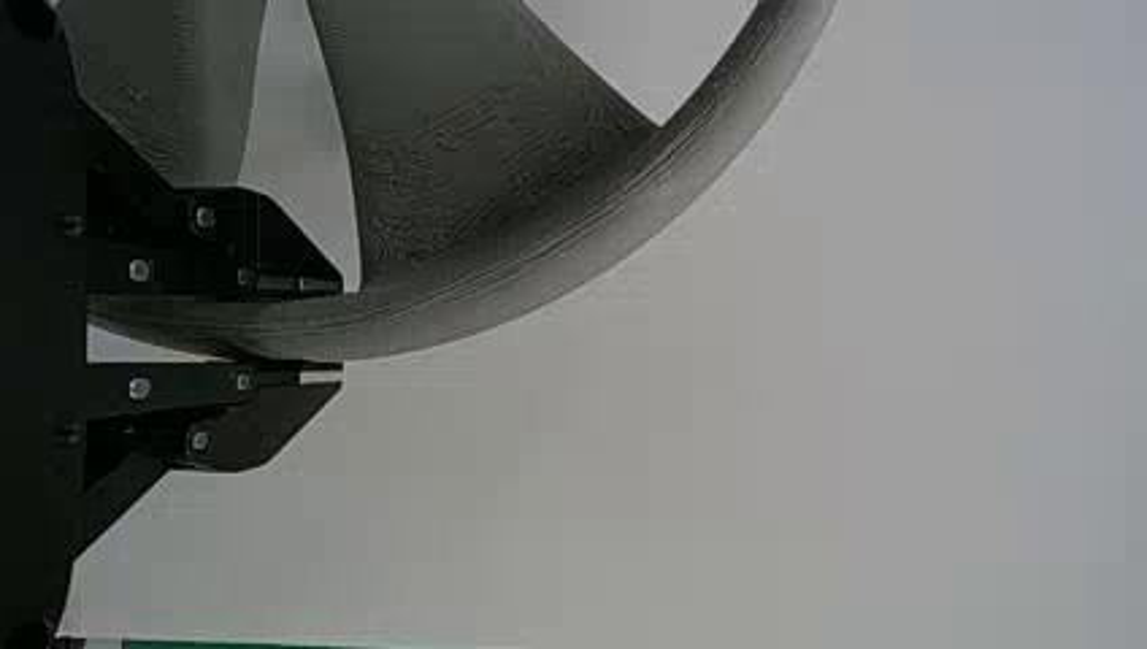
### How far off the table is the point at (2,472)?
approx. 227 millimetres

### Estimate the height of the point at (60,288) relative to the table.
approx. 220 millimetres

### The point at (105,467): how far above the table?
approx. 198 millimetres

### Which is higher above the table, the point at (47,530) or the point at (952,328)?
the point at (47,530)

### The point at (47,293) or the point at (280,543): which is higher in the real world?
the point at (47,293)

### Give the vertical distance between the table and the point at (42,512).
approx. 222 millimetres

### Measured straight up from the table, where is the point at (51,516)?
approx. 221 millimetres

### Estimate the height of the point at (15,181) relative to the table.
approx. 225 millimetres

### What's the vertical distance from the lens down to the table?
approx. 292 millimetres

